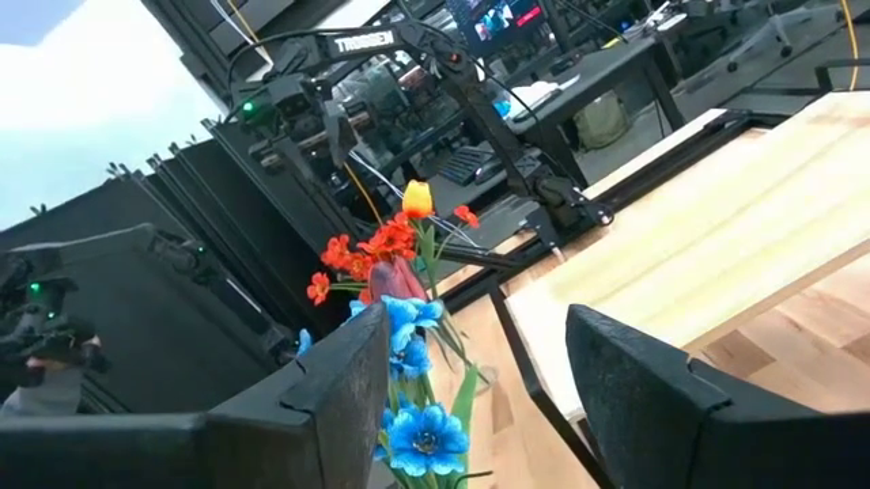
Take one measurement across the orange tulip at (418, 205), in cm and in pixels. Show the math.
Actual span ≈ 4.5 cm
Opposite edges: (418, 182), (418, 218)
Span in pixels = 218 - 182 = 36 px
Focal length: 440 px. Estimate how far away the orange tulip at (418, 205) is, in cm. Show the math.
Distance from the camera = focal length × actual span / span in pixels = 440 × 4.5 / 36 = 55.0 cm
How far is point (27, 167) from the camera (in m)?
2.010
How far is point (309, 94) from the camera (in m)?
0.615
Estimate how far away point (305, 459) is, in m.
0.056
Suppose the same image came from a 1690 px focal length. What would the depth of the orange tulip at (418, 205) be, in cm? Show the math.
Distance from the camera = focal length × actual span / span in pixels = 1690 × 4.5 / 36 = 211.2 cm
